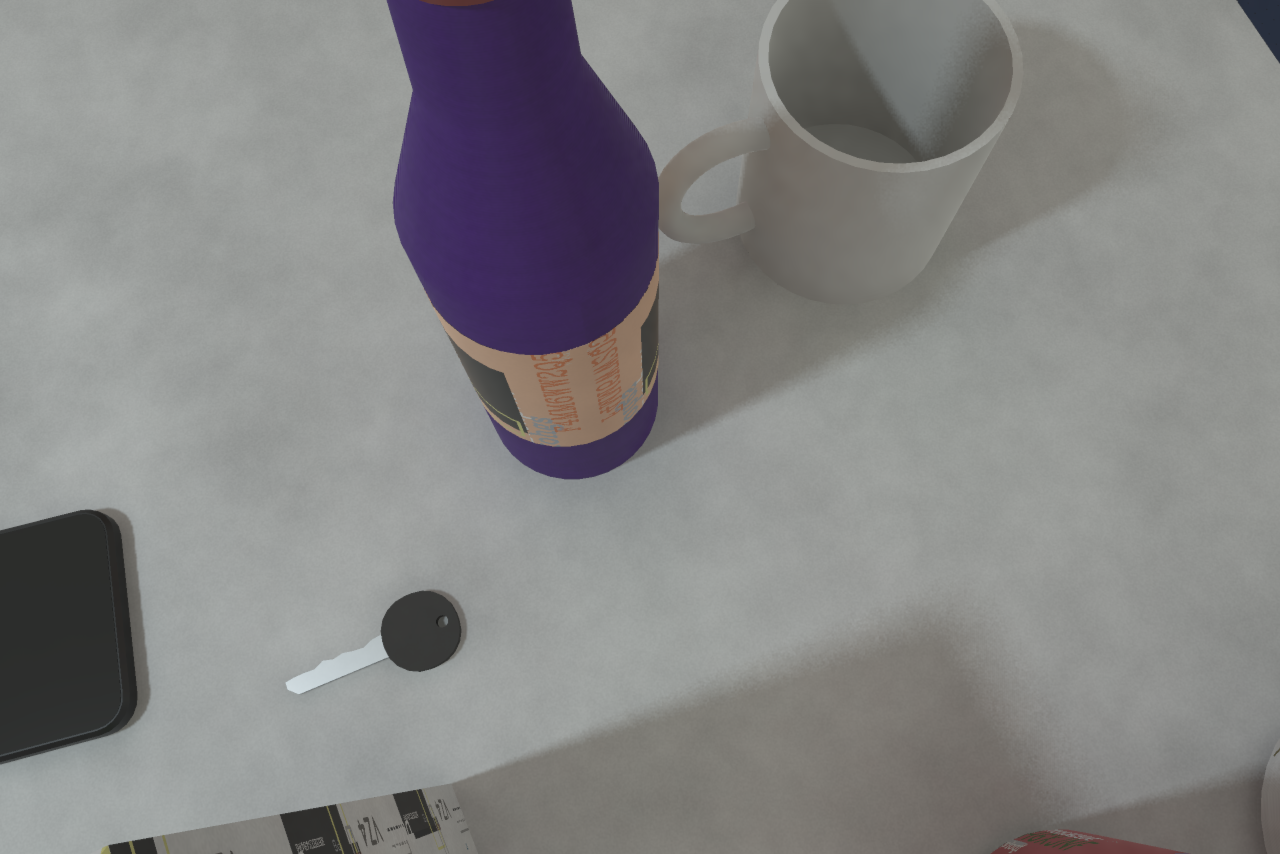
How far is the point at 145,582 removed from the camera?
0.335 metres

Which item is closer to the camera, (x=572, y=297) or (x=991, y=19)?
(x=572, y=297)

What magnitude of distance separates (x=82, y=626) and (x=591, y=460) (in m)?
0.175

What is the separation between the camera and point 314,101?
1.292ft

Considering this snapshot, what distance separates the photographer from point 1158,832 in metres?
0.306

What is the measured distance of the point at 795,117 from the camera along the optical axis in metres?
0.371

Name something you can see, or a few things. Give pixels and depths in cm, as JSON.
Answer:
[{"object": "mug", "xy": [861, 108], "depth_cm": 37.1}]

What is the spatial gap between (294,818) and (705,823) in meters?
0.165

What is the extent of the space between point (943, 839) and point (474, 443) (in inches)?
7.88

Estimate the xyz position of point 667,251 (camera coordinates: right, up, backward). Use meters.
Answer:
(0.010, 0.066, -0.371)

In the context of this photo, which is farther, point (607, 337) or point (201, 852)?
point (607, 337)

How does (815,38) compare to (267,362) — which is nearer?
(815,38)

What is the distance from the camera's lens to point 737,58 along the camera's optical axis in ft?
1.302

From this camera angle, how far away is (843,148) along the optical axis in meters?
0.379

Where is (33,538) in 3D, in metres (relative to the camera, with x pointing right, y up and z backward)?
(-0.204, -0.038, -0.332)

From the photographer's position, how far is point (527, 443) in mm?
311

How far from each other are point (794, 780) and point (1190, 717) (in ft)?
0.423

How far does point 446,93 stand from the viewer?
16.6cm
